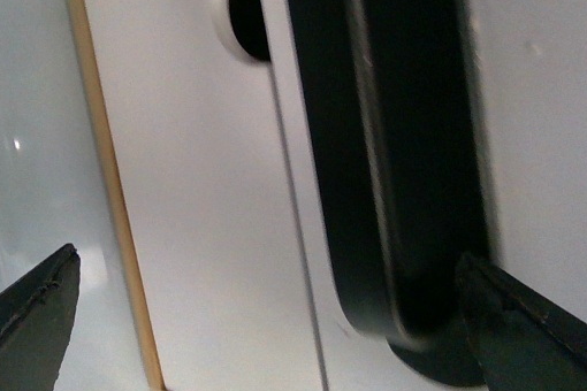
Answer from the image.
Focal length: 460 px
Estimate how far the drawer at (535,68) sits to the left or right of the gripper tips. Give it in centimetres. Digits only. Positive means right. 5.2
Which way should I jog the tool to line it up with the black handle at (380,112), left or right? right
Determine the axial distance between the fingertips and the drawer at (535,68). Give it in centimetres. Digits only. 1.1
